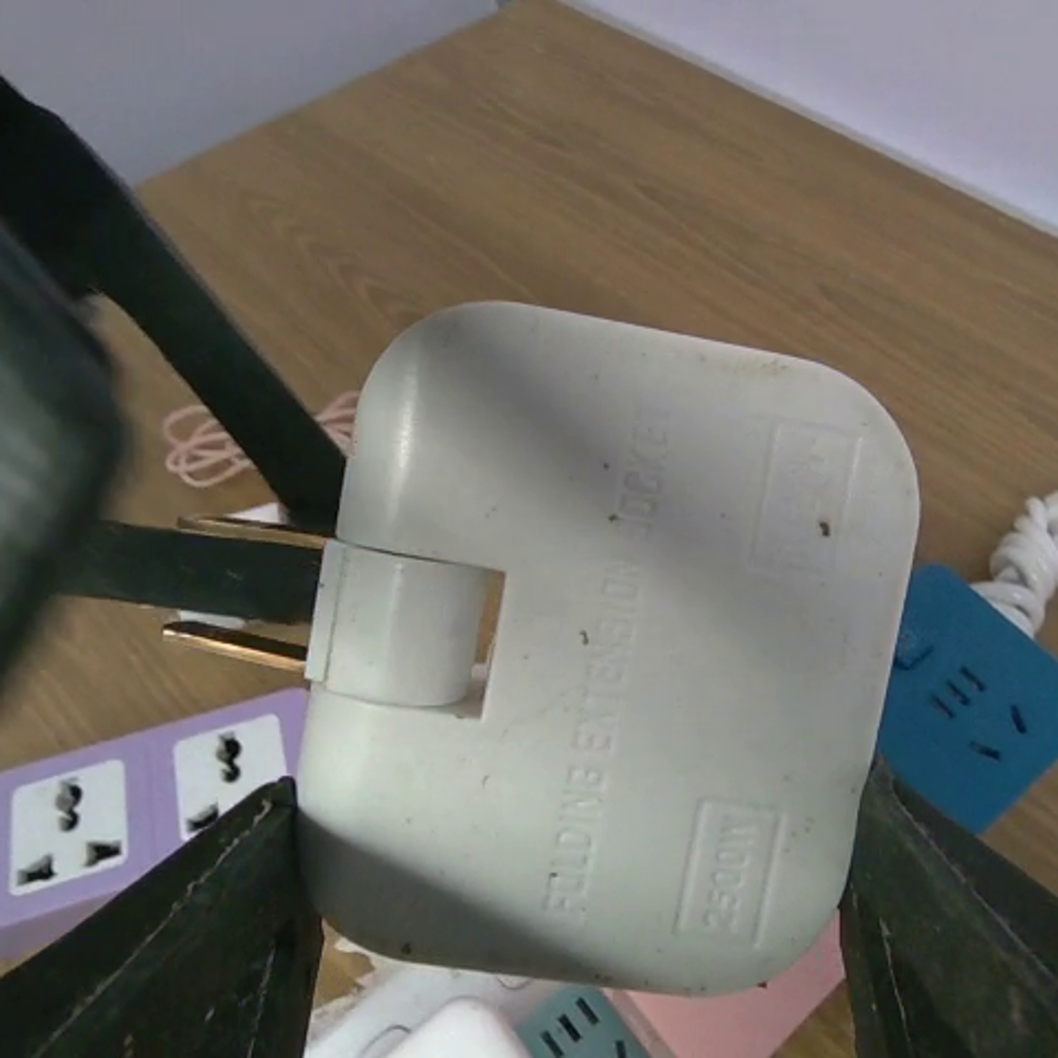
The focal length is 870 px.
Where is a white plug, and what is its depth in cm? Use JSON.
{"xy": [620, 810], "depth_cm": 8.4}
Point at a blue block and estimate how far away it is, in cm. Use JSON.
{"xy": [981, 710], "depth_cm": 22.2}
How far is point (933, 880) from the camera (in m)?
0.075
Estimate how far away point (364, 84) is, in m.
0.560
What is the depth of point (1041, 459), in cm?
38.3
